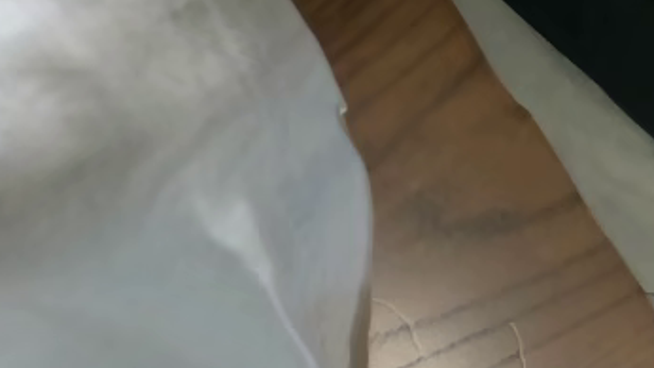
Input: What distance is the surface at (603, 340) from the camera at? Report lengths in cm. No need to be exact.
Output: I'd say 23 cm.
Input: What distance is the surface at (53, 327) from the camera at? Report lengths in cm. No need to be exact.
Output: I'd say 20 cm.
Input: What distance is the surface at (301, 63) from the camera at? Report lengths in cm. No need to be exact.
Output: I'd say 19 cm.
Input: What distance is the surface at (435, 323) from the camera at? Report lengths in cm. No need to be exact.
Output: I'd say 22 cm.
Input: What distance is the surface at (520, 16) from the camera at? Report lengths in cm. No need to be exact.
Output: I'd say 18 cm.
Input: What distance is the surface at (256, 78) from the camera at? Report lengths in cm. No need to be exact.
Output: I'd say 19 cm.
